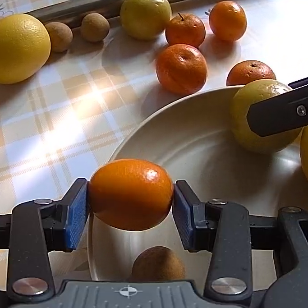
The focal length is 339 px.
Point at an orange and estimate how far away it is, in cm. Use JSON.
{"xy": [130, 193], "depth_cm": 13.2}
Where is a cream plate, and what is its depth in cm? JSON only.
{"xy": [207, 163], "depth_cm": 20.3}
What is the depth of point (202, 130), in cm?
21.4
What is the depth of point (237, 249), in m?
0.075
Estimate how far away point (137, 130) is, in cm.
19.5
